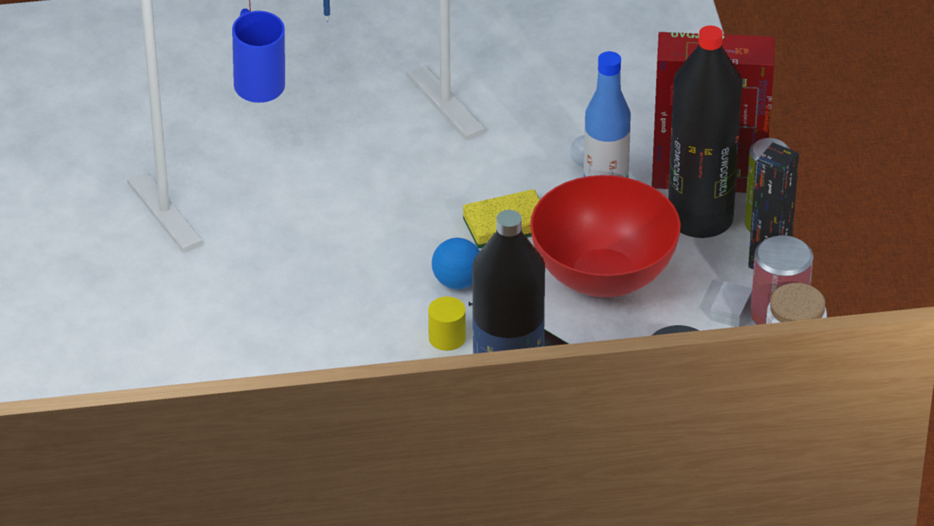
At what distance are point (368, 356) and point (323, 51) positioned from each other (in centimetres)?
61.7

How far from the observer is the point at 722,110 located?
434.1 cm

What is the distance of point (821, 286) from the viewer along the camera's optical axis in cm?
572.9

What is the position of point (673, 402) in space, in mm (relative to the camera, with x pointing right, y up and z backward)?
(228, -154, -3757)

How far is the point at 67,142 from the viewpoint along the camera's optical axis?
4.63m

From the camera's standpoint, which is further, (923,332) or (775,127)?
(775,127)

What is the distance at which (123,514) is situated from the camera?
3.75 meters

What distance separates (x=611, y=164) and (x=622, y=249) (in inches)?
4.48

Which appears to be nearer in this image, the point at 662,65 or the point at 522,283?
the point at 522,283

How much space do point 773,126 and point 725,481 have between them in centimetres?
224.6

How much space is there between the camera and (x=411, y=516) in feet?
12.54

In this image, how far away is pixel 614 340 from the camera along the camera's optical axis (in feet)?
12.15

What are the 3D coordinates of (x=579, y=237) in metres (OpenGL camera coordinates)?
(0.147, 0.034, -4.467)

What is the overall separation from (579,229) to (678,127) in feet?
0.66

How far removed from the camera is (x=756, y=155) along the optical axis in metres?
4.40

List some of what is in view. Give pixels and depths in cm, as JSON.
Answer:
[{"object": "mug", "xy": [258, 55], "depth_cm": 435.4}, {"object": "bottle", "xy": [705, 138], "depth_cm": 436.9}]

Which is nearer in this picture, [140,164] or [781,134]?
[140,164]

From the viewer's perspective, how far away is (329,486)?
376.9 cm
